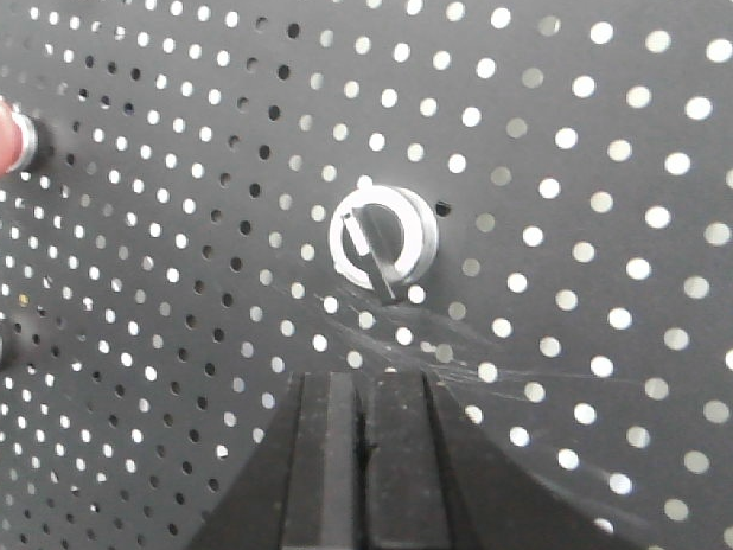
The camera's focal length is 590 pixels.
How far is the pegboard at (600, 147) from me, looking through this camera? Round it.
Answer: 8 inches
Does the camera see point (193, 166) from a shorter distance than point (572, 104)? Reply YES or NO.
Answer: NO
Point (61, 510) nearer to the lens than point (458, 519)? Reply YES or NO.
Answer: NO
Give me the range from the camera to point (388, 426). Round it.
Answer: 4 inches
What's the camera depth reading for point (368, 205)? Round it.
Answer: 9 inches
